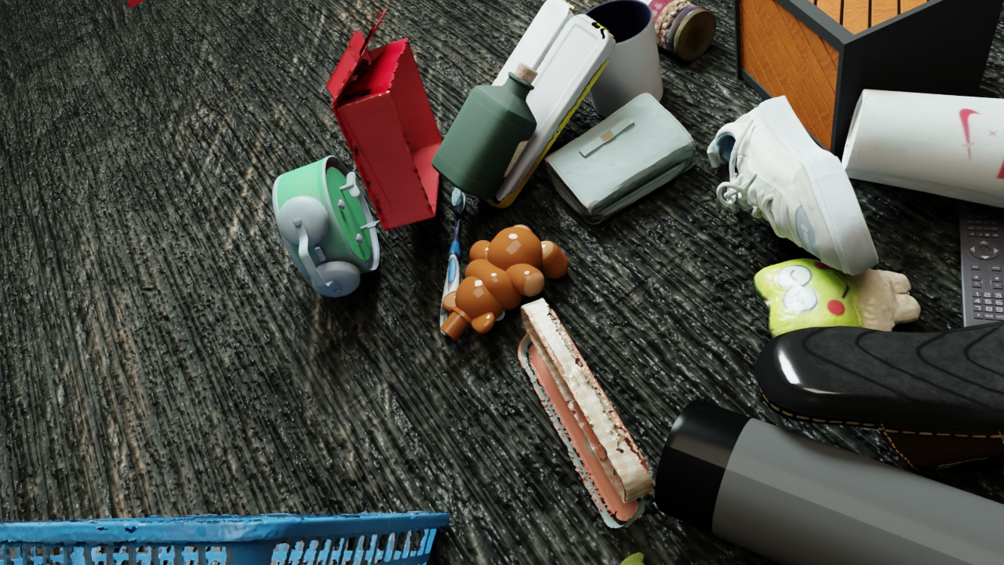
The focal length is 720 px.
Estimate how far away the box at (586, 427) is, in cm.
55.6
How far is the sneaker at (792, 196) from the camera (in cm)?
60.2
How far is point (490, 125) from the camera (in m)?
0.68
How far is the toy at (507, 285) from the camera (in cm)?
66.4
